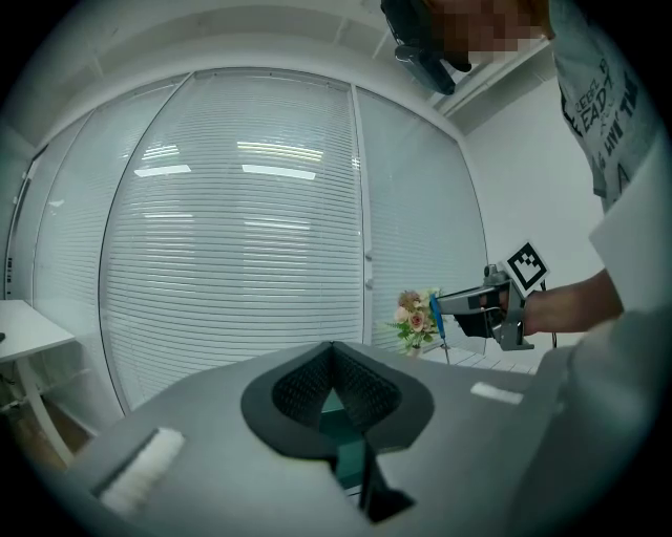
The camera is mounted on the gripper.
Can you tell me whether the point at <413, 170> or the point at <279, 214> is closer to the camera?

The point at <279, 214>

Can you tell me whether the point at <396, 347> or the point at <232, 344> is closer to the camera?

The point at <232, 344>

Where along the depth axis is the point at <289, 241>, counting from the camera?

526 mm

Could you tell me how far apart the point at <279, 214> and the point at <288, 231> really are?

68 mm

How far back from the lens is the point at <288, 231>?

528 mm

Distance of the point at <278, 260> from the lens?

510 mm

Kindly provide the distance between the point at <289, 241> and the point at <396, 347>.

613 mm

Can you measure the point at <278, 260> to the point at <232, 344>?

320 mm

